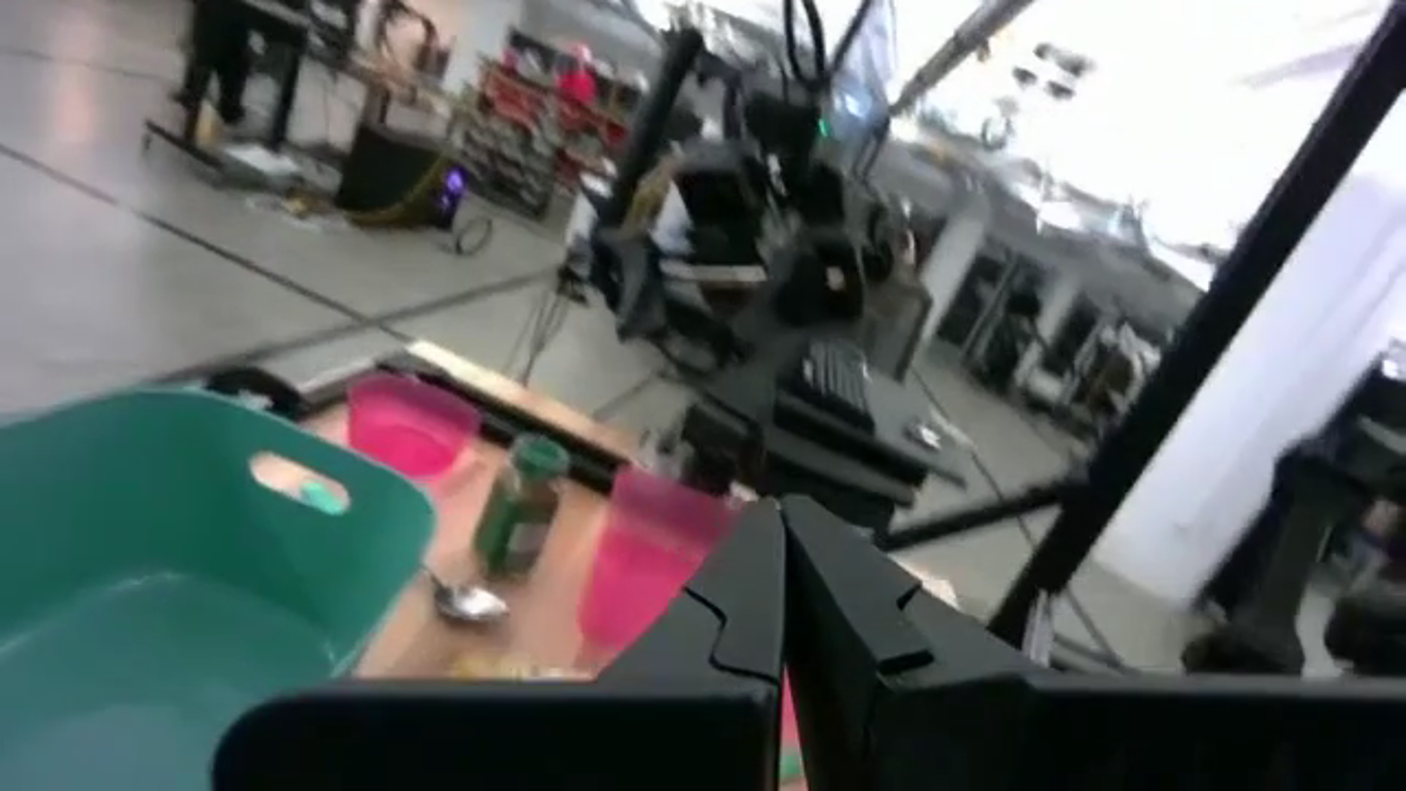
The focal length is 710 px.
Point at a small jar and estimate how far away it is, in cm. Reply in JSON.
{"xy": [519, 513], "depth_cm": 54.4}
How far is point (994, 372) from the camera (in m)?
4.958
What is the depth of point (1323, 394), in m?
3.568
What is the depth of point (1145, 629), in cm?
361.4
